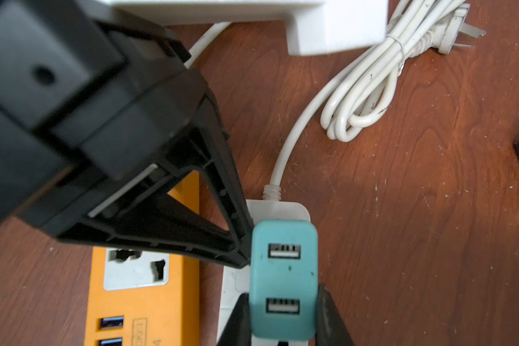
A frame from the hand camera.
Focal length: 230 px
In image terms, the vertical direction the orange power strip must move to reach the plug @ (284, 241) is up.
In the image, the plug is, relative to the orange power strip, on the right.
